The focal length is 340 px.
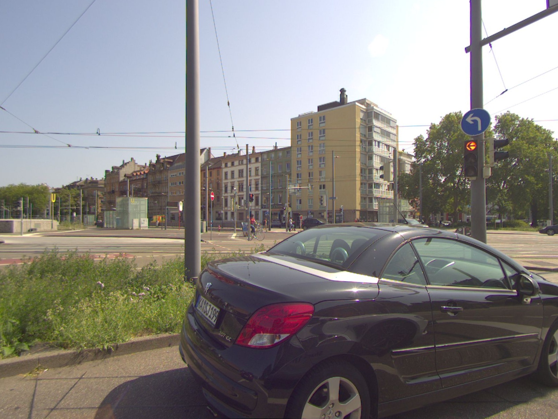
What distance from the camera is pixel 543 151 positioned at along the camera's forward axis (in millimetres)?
58754

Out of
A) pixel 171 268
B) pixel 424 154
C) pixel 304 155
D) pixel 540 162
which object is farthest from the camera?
pixel 304 155

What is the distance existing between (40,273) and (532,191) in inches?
2911

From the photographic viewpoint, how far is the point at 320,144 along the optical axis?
2795 inches

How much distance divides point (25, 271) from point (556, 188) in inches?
2977

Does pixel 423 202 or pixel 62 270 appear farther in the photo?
pixel 423 202

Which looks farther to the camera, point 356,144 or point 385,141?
point 385,141

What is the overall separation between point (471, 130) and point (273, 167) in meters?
71.6

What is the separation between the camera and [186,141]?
588cm

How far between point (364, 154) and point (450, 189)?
16.5 meters

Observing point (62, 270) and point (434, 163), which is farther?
point (434, 163)

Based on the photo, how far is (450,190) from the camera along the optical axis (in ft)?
202

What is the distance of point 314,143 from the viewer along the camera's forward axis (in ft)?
235

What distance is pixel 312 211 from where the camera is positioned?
71.7 metres

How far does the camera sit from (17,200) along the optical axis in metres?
31.4

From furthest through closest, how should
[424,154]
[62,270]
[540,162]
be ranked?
[424,154], [540,162], [62,270]

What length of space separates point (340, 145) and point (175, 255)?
207ft

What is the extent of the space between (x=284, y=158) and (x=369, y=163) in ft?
61.3

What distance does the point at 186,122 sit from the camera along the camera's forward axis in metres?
5.90

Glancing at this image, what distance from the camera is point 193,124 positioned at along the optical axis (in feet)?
19.5

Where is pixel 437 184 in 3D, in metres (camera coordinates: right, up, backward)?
(28.64, 4.39, -63.82)

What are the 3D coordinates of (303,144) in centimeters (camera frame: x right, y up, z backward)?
(516, 1322, -7335)

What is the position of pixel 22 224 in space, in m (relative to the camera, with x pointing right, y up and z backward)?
(-27.71, -1.53, -35.79)
